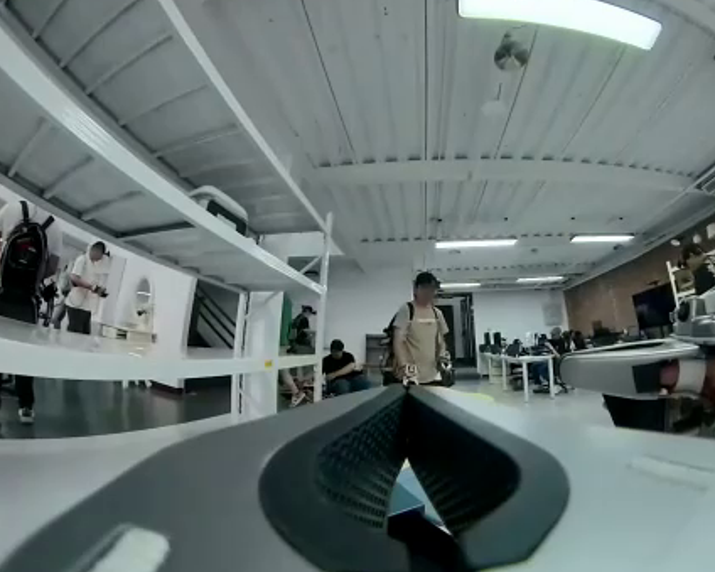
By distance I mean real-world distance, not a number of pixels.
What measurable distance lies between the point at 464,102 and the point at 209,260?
1.997m

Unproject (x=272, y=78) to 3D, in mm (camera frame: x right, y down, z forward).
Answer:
(-669, -1459, 1485)

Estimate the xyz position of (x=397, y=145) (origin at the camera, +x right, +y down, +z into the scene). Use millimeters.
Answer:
(333, -1281, 2099)

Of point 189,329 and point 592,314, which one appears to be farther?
point 592,314

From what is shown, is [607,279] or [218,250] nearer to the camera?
[218,250]

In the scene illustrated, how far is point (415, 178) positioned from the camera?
2.249m

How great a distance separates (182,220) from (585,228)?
194.28 inches

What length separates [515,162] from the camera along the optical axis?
202.4 centimetres

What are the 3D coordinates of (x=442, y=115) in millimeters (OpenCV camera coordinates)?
(649, -1378, 1708)

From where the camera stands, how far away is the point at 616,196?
218.9cm

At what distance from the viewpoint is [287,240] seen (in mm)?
2011

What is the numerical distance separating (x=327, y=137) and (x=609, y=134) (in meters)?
2.680

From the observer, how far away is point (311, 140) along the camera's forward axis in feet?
6.922

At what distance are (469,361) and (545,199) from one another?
12.445 ft

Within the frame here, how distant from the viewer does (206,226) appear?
69.5cm

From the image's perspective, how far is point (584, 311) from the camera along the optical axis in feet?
14.188

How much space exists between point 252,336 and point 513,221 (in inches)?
138.96

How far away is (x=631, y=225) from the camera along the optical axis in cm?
274.0

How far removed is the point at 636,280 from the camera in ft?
10.323

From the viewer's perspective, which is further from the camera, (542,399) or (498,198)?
(542,399)

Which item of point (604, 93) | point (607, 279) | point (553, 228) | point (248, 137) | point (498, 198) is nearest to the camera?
point (248, 137)

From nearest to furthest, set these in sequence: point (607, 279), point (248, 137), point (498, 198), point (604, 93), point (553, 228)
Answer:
point (248, 137) → point (604, 93) → point (498, 198) → point (553, 228) → point (607, 279)

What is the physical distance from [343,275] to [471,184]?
10.031 ft
